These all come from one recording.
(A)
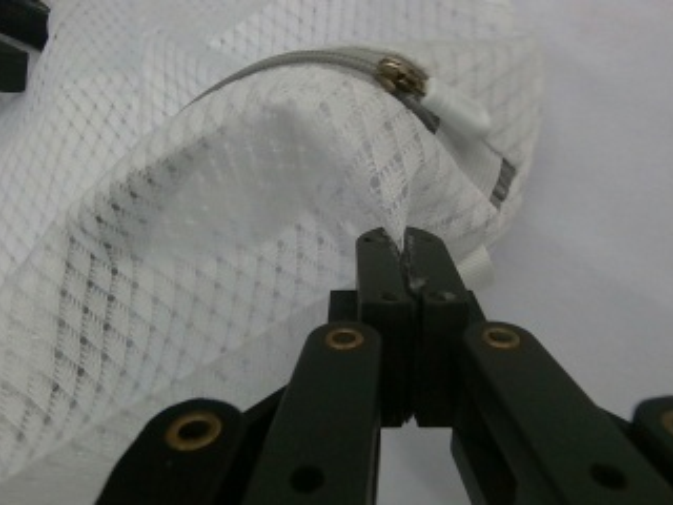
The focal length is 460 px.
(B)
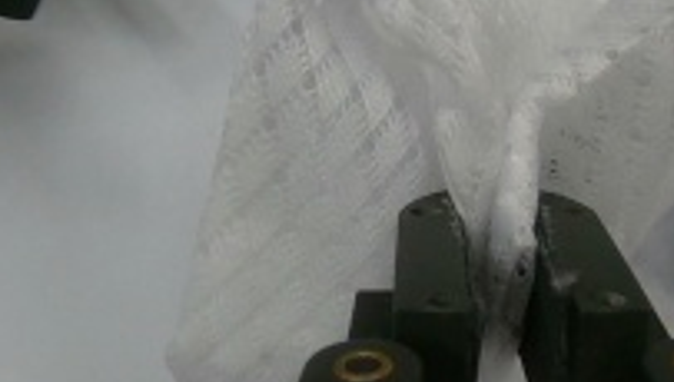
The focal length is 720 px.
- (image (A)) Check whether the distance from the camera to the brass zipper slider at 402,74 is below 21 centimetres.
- yes
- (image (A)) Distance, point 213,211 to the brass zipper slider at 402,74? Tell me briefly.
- About 7.2 centimetres.
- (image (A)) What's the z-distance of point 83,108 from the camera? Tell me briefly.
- Close to 21.2 centimetres.
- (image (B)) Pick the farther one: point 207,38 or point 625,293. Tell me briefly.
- Probably point 207,38.
